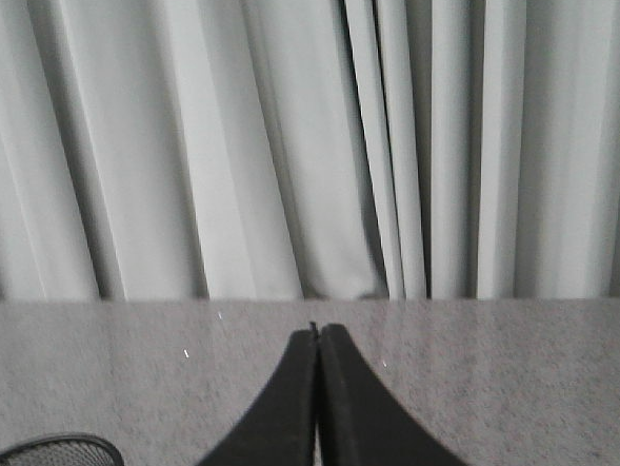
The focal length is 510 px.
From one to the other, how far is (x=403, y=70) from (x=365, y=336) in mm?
304

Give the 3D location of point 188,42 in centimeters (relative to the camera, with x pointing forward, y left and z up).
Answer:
(60.8, 14.2, 22.3)

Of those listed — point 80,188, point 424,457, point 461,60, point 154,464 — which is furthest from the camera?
point 80,188

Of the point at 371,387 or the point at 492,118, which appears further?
the point at 492,118

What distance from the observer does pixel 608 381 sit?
0.47 metres

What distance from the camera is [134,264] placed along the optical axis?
0.71 m

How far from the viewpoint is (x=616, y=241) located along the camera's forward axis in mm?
637

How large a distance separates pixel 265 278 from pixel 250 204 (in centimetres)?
10.3

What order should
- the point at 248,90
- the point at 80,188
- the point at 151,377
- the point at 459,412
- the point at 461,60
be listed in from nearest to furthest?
the point at 459,412, the point at 151,377, the point at 461,60, the point at 248,90, the point at 80,188

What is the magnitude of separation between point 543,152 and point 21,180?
65.3 centimetres

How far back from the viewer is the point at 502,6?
0.55 m

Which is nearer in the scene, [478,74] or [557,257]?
[478,74]

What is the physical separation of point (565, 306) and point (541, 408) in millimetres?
212

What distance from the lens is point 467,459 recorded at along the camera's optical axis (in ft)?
1.30

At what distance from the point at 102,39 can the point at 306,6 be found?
0.25 m

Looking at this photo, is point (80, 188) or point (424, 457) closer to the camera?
point (424, 457)

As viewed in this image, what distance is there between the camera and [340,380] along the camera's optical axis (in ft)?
0.29

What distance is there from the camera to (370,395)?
83 mm

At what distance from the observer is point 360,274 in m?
0.69

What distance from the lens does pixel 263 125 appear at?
0.64 meters

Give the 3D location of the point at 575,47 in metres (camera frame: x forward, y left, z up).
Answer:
(0.557, -0.288, 0.201)

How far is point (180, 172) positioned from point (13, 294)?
1.045 ft

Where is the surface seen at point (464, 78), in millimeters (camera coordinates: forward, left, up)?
(576, -174, 173)
